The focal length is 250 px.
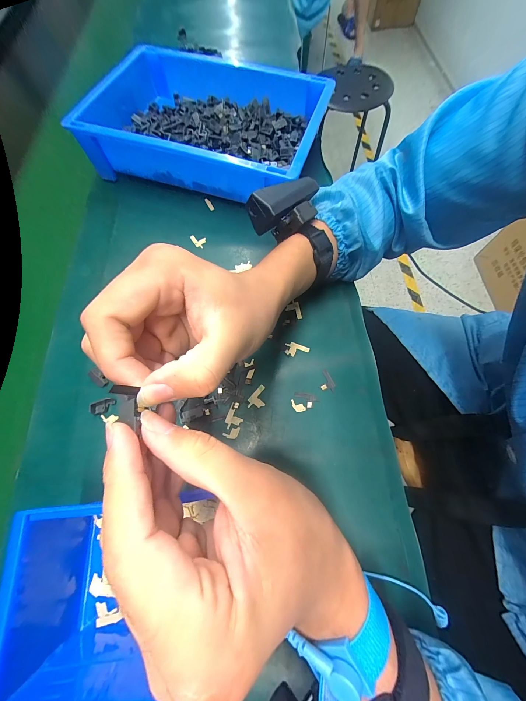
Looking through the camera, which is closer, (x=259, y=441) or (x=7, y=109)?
(x=259, y=441)

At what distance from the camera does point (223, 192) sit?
33.6 centimetres

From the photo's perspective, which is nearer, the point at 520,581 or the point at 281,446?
the point at 281,446

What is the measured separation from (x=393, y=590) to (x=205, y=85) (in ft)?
2.142

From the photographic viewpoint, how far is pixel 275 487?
0.398 feet

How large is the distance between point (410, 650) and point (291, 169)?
0.402m

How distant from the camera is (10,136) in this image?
39.47 inches

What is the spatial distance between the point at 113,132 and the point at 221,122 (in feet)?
0.497

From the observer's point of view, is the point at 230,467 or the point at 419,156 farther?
the point at 419,156

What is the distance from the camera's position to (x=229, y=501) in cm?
11.2

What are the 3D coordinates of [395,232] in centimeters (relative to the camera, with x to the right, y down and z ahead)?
(15.8, -14.1, 29.9)

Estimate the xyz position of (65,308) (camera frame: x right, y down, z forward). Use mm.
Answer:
(-241, -51, 304)

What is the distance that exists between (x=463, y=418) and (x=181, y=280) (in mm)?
433

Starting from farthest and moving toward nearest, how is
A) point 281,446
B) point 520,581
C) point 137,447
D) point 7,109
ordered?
point 7,109
point 520,581
point 281,446
point 137,447

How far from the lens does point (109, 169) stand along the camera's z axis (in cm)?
35.8

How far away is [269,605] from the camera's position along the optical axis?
94mm

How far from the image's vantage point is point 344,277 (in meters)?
0.297

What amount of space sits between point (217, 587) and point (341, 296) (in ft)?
0.942

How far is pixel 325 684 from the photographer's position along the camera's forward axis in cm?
12.3

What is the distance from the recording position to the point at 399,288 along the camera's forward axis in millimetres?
1108

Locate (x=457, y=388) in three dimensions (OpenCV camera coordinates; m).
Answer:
(0.293, 0.057, 0.376)

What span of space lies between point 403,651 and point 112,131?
20.86 inches

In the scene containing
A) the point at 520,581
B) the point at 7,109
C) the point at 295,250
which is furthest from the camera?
the point at 7,109
